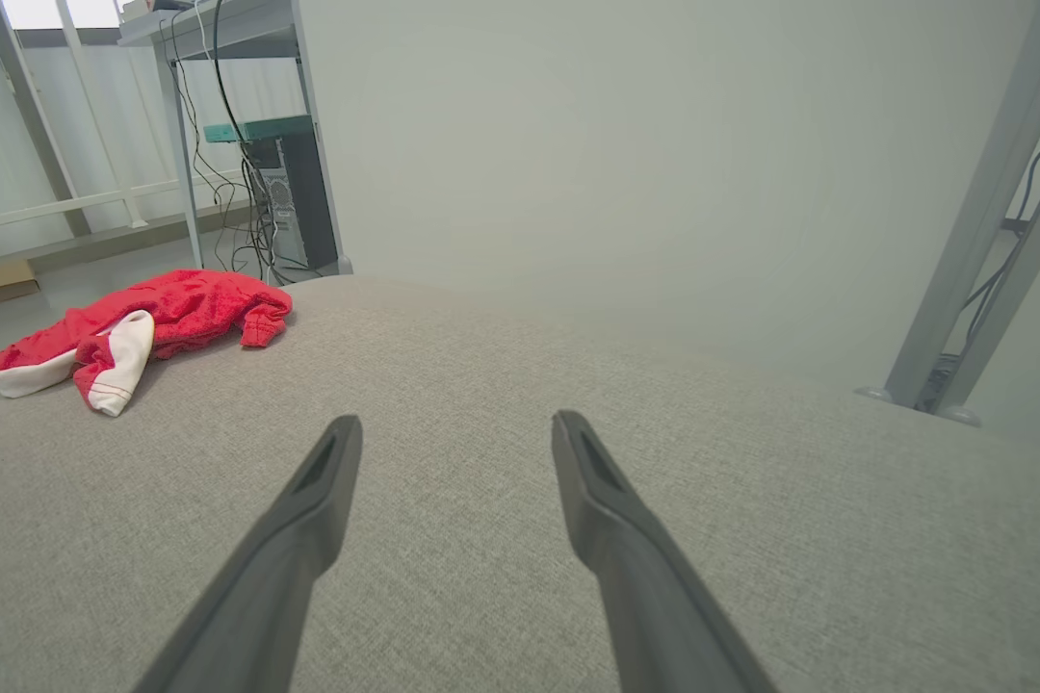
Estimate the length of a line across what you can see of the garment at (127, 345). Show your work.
Physical size ≈ 19.7 cm
Edge pixels: (21, 396), (263, 282)
Apparent size = √((263 − 21)² + (396 − 282)²) = 268 px
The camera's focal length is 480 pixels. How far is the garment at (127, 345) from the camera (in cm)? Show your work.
Depth = focal length × physical size ÷ apparent size = 480 × 19.7 ÷ 268 = 35.3 cm
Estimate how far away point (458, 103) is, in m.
0.700
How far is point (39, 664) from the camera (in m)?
0.166
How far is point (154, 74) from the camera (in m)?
2.050
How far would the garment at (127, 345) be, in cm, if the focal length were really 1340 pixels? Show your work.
Depth = focal length × physical size ÷ apparent size = 1340 × 19.7 ÷ 268 = 98.5 cm
